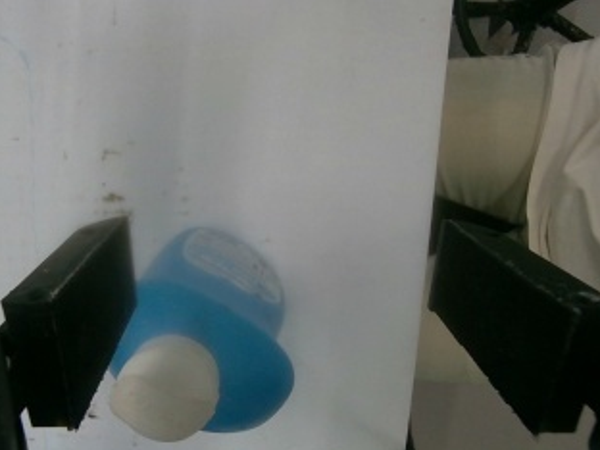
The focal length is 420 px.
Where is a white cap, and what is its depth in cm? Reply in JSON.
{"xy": [164, 397], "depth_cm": 12.7}
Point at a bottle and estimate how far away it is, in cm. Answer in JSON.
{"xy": [200, 368], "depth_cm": 13.6}
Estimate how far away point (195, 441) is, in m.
0.343
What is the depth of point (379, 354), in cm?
32.7
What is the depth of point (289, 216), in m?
0.314
